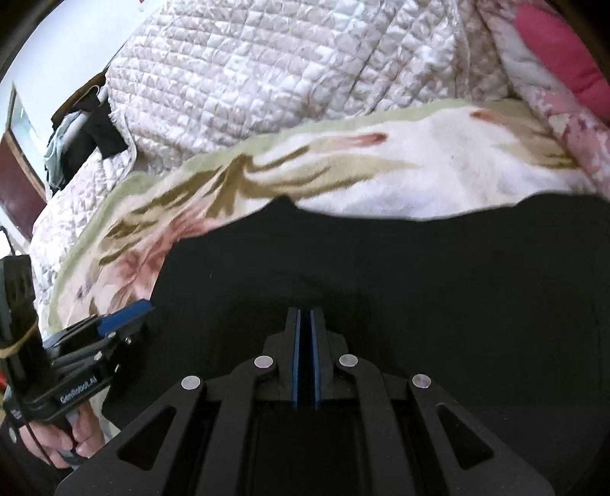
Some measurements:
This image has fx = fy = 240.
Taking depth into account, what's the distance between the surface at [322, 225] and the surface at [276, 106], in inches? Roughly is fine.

Close to 12 inches.

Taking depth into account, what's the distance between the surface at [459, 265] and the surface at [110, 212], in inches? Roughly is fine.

Close to 24 inches.

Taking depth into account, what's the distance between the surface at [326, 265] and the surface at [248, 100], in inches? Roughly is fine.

Close to 15 inches.

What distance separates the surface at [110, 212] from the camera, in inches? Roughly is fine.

16 inches from the camera.

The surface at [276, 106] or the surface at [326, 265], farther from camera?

The surface at [276, 106] sits farther back.

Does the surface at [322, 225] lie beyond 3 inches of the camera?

Yep.

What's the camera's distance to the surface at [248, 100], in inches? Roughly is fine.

That's 14 inches.

